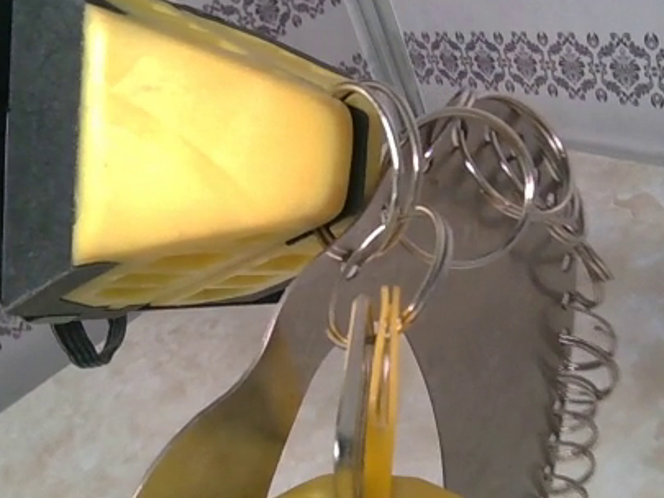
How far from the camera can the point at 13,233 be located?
0.108m

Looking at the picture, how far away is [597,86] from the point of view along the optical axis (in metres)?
0.618

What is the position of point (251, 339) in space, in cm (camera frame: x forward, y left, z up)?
(59.3, 7.3, -8.3)

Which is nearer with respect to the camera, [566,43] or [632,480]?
[632,480]

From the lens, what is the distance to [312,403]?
49.2 centimetres

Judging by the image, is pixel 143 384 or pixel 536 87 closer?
pixel 143 384

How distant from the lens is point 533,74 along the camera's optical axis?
0.678 meters

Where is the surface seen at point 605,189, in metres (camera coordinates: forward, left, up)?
(0.567, -0.246, 0.054)

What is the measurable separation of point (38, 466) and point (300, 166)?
1.889 feet

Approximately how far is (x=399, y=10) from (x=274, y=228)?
30.44 inches

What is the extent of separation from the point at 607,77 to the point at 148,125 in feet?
1.995

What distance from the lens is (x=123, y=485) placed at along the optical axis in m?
0.500

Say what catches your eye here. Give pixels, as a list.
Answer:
- key (391, 364)

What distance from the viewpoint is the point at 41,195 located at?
9.8 cm

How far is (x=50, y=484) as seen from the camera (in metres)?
0.538

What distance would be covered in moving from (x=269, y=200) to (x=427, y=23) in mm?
743

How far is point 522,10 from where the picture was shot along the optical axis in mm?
641

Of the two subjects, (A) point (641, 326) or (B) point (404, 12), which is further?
(B) point (404, 12)
